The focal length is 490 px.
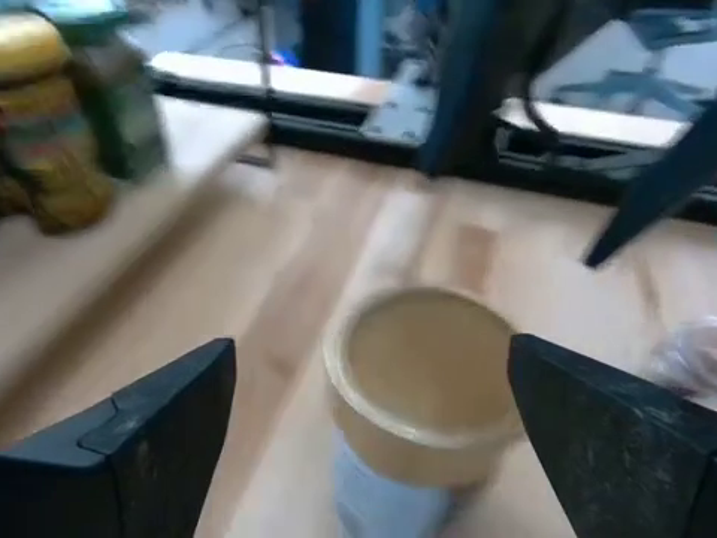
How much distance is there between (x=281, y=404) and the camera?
9.96 inches

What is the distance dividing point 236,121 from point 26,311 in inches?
9.17

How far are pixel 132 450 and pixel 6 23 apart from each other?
0.879 feet

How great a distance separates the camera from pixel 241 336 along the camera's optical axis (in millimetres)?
286

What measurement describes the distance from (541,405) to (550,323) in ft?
0.737

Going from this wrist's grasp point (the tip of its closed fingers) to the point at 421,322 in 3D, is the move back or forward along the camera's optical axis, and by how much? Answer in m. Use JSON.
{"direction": "forward", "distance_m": 0.054}

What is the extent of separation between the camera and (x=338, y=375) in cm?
13.4

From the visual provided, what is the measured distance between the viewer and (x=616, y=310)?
0.315 meters

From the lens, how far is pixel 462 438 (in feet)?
0.410

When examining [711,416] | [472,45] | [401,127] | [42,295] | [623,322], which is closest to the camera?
[711,416]

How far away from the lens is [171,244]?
34.7 cm

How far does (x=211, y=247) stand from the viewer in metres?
0.346

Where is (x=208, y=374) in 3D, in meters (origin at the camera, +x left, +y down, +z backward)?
(0.027, 0.019, -0.085)

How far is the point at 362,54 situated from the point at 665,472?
7.078 feet

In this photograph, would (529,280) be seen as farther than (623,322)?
Yes

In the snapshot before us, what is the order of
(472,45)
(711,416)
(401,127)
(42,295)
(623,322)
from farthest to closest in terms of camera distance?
(401,127), (623,322), (42,295), (472,45), (711,416)

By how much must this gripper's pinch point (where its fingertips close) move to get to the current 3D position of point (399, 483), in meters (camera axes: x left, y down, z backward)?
(-0.010, 0.041, -0.029)

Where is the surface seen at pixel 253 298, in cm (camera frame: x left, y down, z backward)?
(6.9, 1.9, -31.0)

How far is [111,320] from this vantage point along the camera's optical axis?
29.0 cm

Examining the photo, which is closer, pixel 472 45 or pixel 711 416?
pixel 711 416

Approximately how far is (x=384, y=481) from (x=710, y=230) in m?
0.360

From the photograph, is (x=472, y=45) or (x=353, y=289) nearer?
(x=472, y=45)

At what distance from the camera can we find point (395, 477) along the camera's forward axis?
13.7 cm

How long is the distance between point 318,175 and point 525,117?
0.190 meters

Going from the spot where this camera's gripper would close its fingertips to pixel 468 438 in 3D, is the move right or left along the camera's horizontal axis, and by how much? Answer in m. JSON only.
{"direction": "right", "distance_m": 0.026}

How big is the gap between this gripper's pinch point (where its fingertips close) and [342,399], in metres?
0.026

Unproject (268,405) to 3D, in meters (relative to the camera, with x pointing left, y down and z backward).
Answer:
(0.048, 0.072, -0.252)
